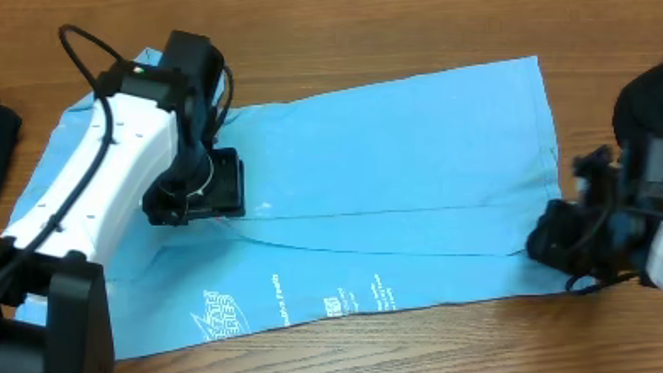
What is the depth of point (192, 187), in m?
0.761
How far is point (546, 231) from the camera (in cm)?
80.8
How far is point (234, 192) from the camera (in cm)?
79.0
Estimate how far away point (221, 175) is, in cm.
79.9
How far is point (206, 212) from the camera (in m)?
0.800
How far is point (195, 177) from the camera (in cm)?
75.0
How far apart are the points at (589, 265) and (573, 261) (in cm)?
2.0
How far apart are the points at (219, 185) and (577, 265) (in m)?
0.381
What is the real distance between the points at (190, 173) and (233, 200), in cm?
6.4
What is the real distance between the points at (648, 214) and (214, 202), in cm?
40.3
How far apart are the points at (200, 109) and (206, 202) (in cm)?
14.6
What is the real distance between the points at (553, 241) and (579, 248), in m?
0.029
